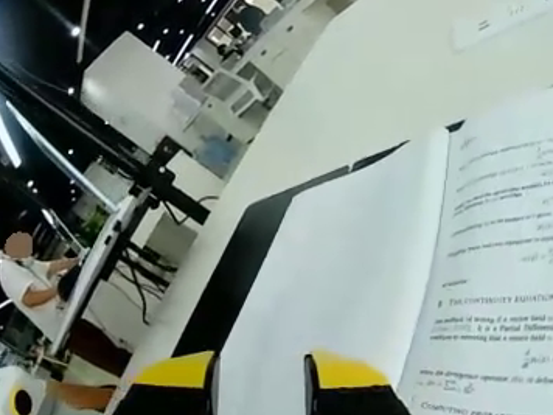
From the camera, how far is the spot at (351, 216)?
~9.5in
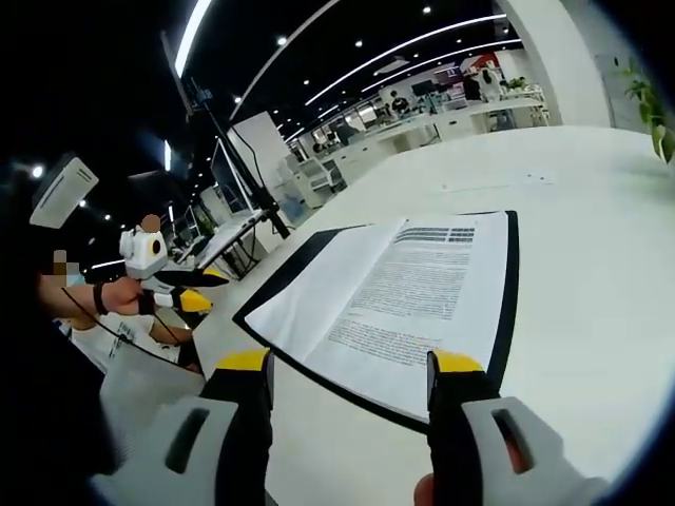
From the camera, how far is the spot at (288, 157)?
~142.8in
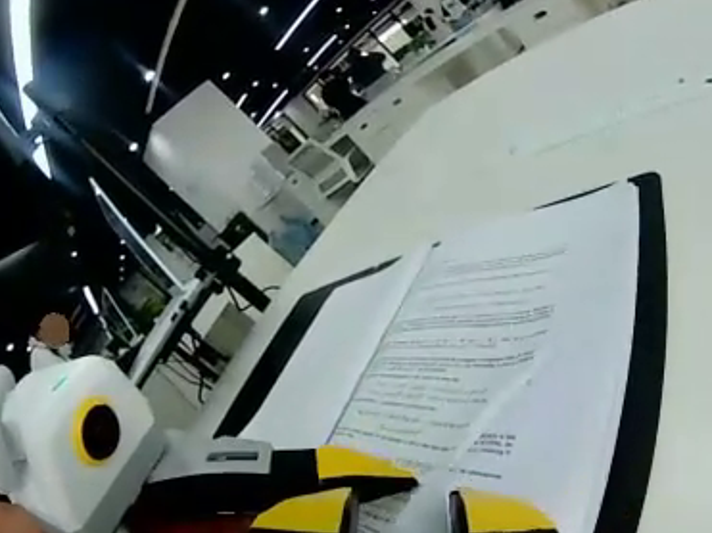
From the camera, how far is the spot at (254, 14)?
~161.5in
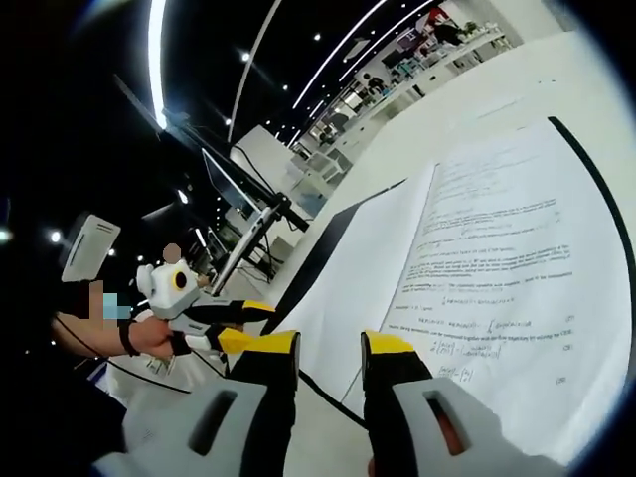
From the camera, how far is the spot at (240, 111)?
~137.0in
